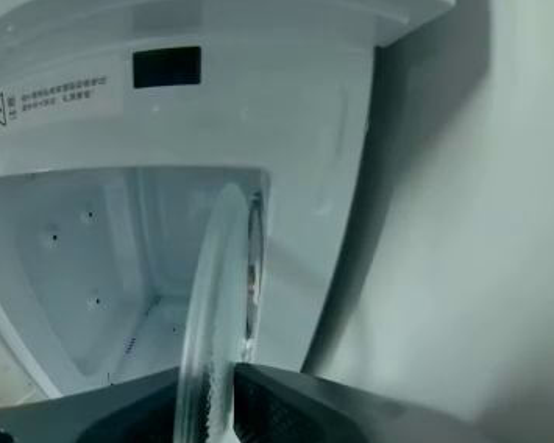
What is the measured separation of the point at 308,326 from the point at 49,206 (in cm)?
23.2

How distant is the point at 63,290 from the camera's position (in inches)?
6.60

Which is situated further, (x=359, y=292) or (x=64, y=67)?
(x=359, y=292)

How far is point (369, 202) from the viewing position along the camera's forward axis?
0.347ft

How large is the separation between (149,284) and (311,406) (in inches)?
14.96

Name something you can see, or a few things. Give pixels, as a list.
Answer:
- plate (216, 347)

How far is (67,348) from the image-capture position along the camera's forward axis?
14.9 centimetres

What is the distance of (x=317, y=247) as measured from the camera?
0.289 feet

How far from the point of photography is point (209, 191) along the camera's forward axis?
31.9cm

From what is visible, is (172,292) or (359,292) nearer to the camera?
(359,292)

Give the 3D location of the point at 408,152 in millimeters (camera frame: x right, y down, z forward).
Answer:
(47, -25, 82)

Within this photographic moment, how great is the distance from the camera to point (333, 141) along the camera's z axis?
75 millimetres

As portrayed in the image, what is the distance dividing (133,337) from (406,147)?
386 millimetres

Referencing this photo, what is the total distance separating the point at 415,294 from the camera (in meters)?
0.072

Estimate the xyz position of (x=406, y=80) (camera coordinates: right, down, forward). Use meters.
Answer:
(0.048, -0.051, 0.079)

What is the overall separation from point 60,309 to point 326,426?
0.799ft

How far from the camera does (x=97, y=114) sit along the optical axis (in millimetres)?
61

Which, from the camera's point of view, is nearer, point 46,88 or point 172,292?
point 46,88
